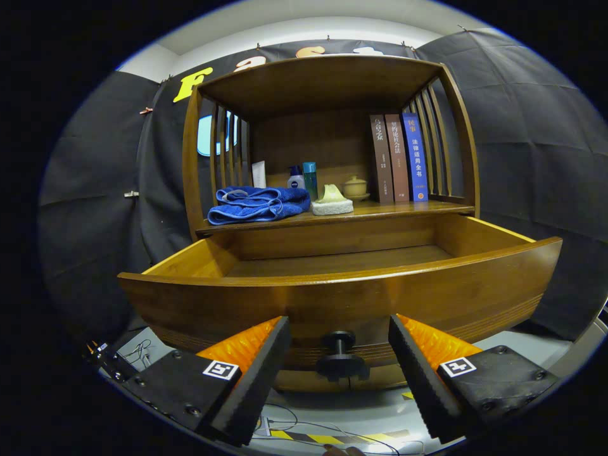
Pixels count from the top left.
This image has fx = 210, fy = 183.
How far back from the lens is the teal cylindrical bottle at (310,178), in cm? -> Approximately 58.3 cm.
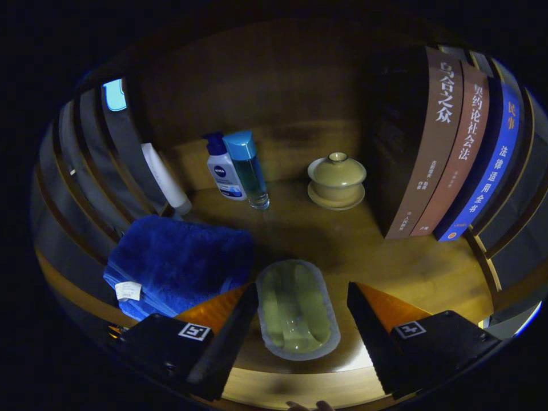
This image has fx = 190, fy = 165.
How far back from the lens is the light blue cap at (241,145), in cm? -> Approximately 20.8 cm.
